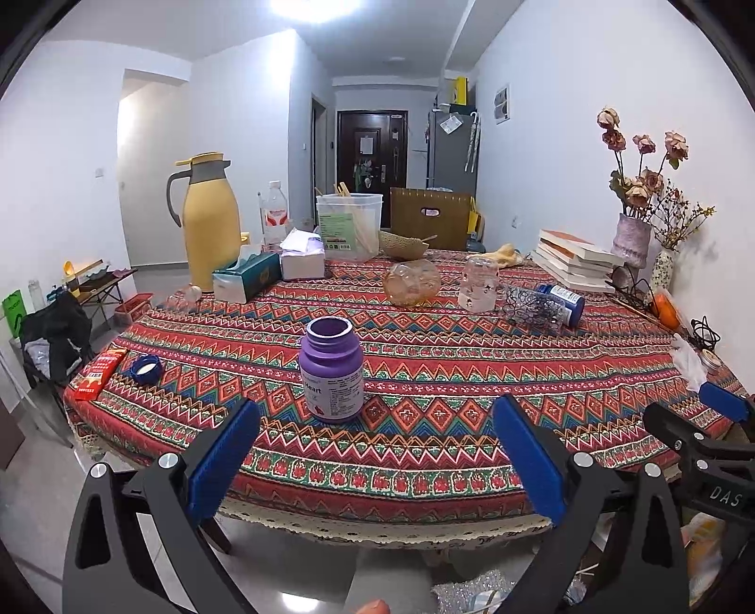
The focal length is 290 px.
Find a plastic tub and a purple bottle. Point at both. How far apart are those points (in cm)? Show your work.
Plastic tub: at (349, 220), depth ≈ 70.5 cm
Purple bottle: at (331, 357), depth ≈ 24.8 cm
Gap in the image plane ≈ 28.0 cm
Depth gap = 70.5 - 24.8 = 45.7 cm
Straight-line distance = sqrt(gap in the image plane^2 + depth gap^2) = sqrt(28.0^2 + 45.7^2) = 53.6 cm
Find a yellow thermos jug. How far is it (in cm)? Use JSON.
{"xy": [211, 209], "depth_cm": 50.9}
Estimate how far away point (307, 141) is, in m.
2.984
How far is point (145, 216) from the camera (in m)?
2.606
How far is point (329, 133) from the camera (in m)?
3.892
